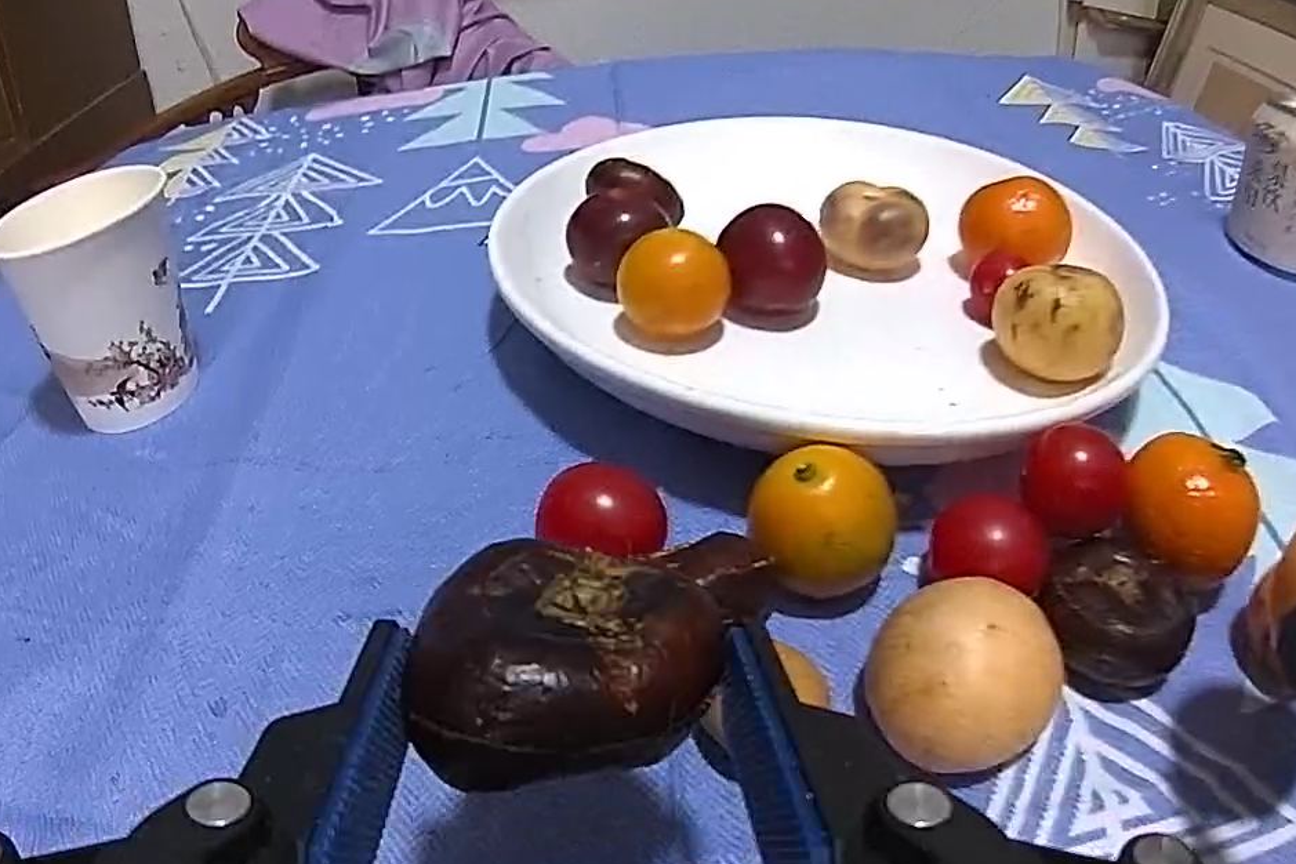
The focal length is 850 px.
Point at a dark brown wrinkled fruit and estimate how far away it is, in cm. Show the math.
Position in the image: (566, 664)
Edges: (407, 666), (723, 662)
Apparent span = √((723 - 407)² + (666 - 662)²) = 316 px
Real span ≈ 4.2 cm
Distance from the camera = focal length × real span / apparent span = 850 × 4.2 / 316 = 11.3 cm
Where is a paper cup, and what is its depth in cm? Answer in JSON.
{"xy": [97, 298], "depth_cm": 25.4}
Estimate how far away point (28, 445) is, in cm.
28.2
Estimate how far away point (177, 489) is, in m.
0.26
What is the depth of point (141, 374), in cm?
28.0
